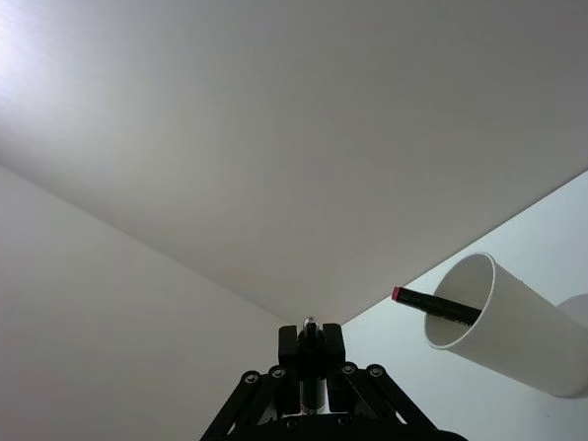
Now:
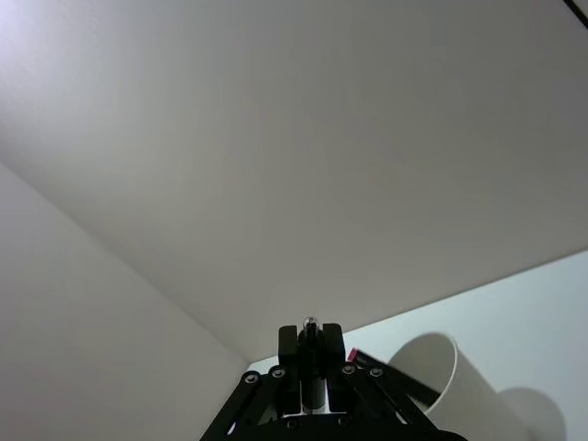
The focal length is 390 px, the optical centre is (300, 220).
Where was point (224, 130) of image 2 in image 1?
[241, 116]
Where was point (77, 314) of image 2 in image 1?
[140, 315]
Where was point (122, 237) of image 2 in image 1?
[169, 239]
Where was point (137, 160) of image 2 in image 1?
[168, 161]
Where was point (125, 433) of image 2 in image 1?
[201, 418]
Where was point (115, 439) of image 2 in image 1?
[193, 424]
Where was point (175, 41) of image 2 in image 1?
[180, 39]
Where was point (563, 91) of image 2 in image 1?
[570, 0]
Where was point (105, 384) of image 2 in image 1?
[175, 375]
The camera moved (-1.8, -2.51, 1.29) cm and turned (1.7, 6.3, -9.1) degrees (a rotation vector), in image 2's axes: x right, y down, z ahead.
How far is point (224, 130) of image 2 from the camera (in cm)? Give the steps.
Same point in image 1: (241, 116)
Lens distortion: small
Corrected for the turn = (241, 116) rotated by (-1.7, -6.3, 9.1) degrees = (214, 115)
Shift in y = 115 - 130 = -15 px
Pixels from centre = 115 - 220 = -105 px
Depth = (focal length · move down - pixels from centre · move ahead) / shift = (390 · (-2.51) - (-105) · 1.29) / (-15) = (-978.9 - (-135.45)) / (-15) = -843.45 / (-15) = 56.2 cm
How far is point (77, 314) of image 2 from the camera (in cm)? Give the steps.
Same point in image 1: (140, 315)
Lens distortion: small
Corrected for the turn = (140, 315) rotated by (-1.7, -6.3, 9.1) degrees = (71, 301)
Shift in y = 301 - 314 = -13 px
Pixels from centre = 301 - 220 = 81 px
Depth = (focal length · move down - pixels from centre · move ahead) / shift = (390 · (-2.51) - 81 · 1.29) / (-13) = (-978.9 - 104.49) / (-13) = -1083.39 / (-13) = 83.3 cm
